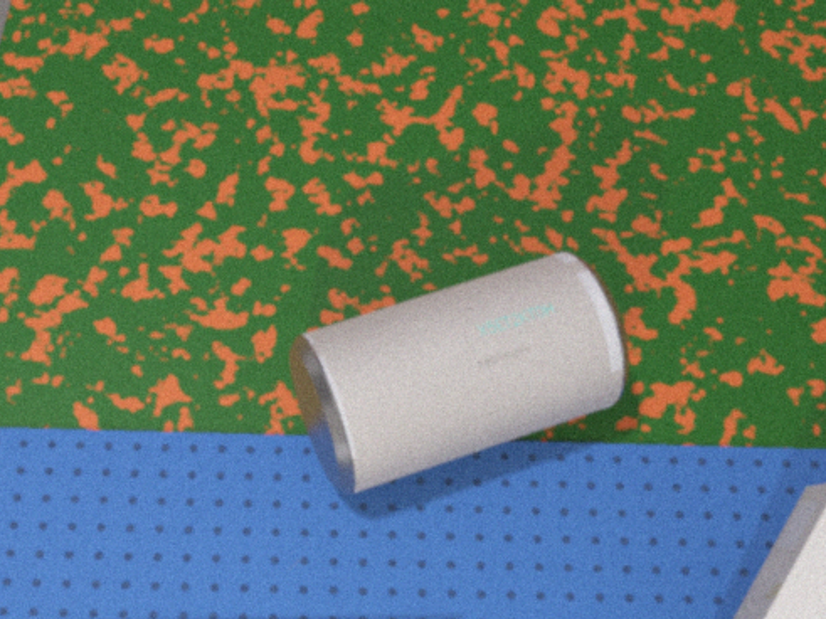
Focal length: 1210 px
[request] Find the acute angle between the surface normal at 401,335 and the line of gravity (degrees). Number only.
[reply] 16
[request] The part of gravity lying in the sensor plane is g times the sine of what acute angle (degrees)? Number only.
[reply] 28
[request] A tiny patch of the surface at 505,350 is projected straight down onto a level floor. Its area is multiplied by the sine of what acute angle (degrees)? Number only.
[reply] 72
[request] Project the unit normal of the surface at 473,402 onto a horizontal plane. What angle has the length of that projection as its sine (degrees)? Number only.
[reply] 45
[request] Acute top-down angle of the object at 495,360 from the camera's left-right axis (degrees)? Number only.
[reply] 22
